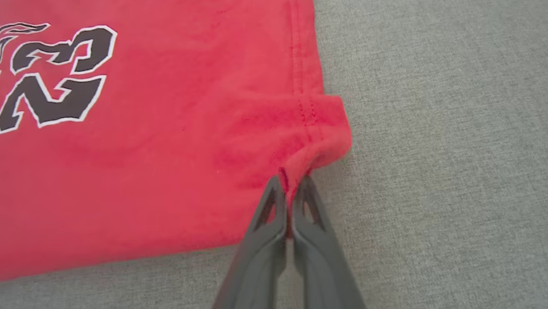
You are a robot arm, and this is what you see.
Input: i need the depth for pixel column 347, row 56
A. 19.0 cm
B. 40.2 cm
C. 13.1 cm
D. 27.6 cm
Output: A
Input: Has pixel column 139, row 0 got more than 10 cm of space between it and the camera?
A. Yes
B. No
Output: A
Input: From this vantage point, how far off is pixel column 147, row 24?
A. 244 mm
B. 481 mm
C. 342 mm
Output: A
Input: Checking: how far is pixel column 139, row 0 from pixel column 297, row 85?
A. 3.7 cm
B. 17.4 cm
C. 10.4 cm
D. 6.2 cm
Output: B
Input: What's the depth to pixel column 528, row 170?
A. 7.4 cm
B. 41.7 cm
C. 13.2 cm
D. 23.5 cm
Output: C
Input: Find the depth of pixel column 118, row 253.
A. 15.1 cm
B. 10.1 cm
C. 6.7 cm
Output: A
